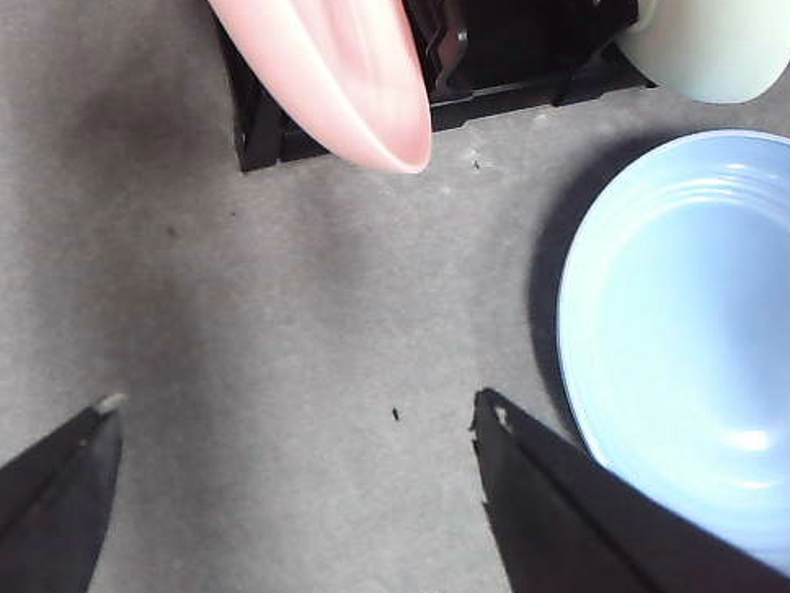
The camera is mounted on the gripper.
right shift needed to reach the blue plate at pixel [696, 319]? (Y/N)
Y
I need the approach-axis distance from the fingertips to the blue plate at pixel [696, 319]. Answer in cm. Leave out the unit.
20.6
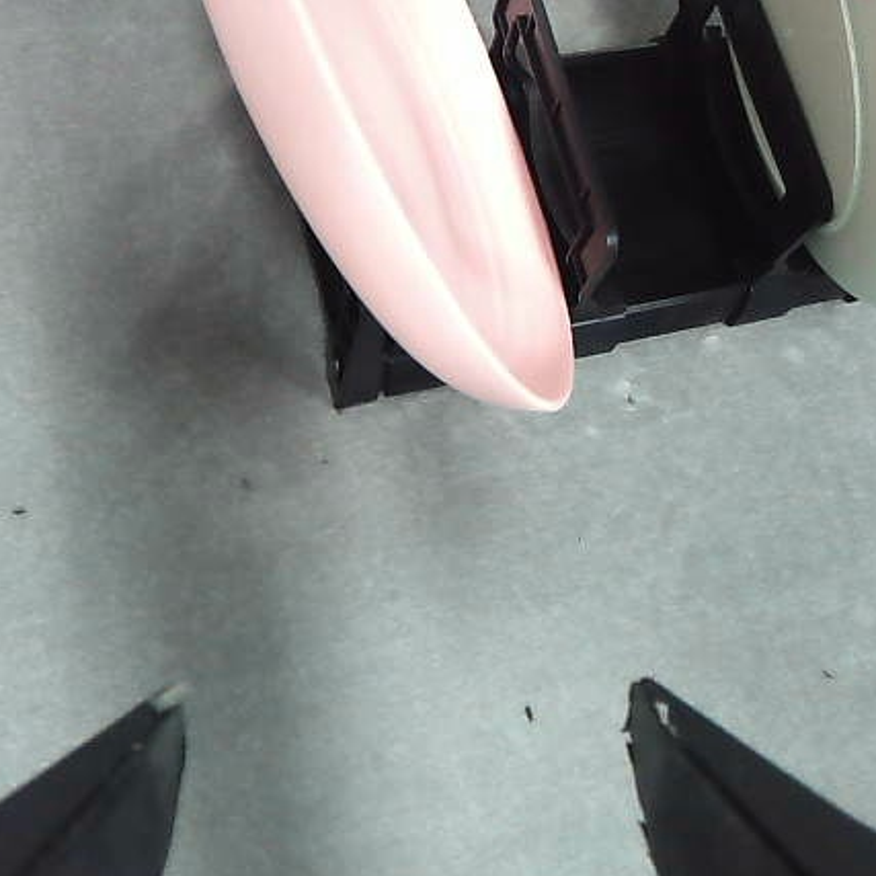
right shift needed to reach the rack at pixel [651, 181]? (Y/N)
Y
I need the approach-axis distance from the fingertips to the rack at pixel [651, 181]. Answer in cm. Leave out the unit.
28.1
